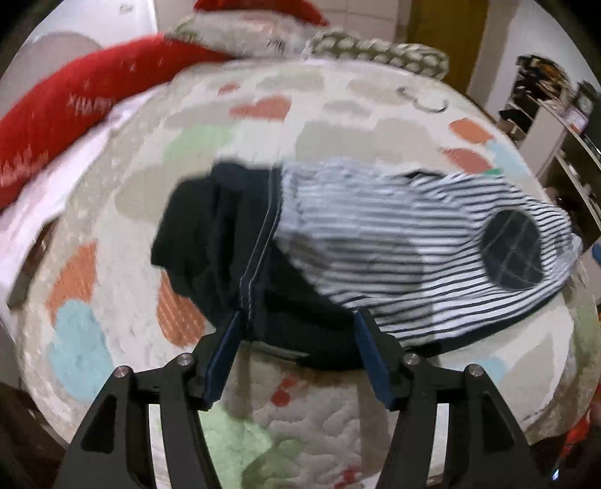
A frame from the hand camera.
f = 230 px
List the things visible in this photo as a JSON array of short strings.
["dark garment", "striped fabric with a dark round patch", "patterned quilted bedspread", "red pillows", "light patterned pillow", "green and white patterned pillow", "black gripper fingers", "shelf with items", "dark curved object"]
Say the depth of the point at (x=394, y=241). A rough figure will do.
~142 millimetres
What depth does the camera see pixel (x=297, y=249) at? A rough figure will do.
~133 millimetres
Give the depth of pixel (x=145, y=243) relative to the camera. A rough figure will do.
~166 millimetres
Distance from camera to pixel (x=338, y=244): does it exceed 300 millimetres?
nope
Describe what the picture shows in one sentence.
Two black gripper fingers reach toward a bundled dark garment and black-and-white striped fabric lying on a quilted bedspread with colorful patches, with red and patterned pillows behind.
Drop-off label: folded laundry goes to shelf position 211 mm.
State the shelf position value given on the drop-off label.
The label gives the shelf position as 211 mm.
